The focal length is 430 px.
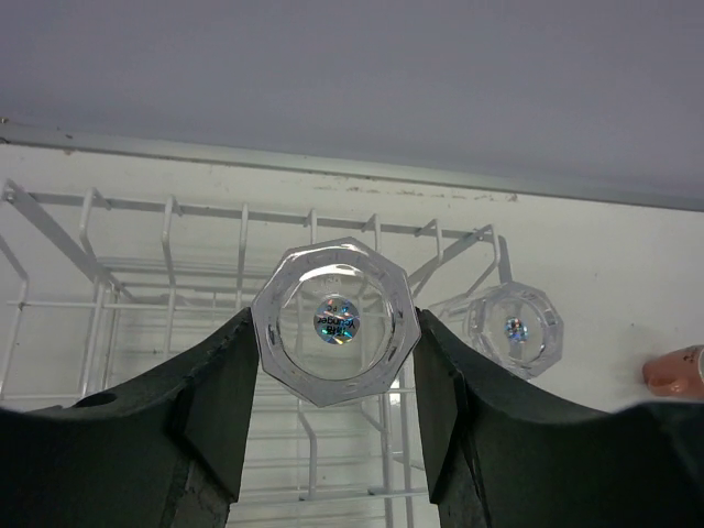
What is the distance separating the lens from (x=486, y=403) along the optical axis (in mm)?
72

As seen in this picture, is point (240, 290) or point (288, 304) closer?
point (288, 304)

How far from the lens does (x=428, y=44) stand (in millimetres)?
403

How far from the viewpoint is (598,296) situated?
59.5 centimetres

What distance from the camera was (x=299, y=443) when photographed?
0.446 m

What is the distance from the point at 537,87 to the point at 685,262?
1.344 ft

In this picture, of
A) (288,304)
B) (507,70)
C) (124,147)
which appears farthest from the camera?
(124,147)

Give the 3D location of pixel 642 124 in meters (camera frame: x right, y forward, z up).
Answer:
(0.353, 0.527, 0.177)

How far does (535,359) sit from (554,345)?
0.014m

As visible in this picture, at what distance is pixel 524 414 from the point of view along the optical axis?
65 mm

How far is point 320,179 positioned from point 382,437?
31.8cm

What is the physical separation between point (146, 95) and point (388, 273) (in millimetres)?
439

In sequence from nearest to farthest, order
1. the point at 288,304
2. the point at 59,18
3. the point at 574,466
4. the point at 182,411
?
the point at 574,466, the point at 182,411, the point at 288,304, the point at 59,18

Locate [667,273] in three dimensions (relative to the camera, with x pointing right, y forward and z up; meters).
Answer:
(0.464, 0.638, -0.009)

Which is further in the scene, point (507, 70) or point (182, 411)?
point (507, 70)

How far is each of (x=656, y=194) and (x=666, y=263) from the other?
4.74 inches

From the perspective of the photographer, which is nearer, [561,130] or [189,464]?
[189,464]

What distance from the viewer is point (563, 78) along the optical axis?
449mm

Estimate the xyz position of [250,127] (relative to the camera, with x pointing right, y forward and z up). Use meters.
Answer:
(-0.130, 0.511, 0.168)

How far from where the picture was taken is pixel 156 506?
69mm

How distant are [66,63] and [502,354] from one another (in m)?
0.475

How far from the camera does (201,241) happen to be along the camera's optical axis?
48.8 centimetres

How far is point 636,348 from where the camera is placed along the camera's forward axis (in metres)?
0.585
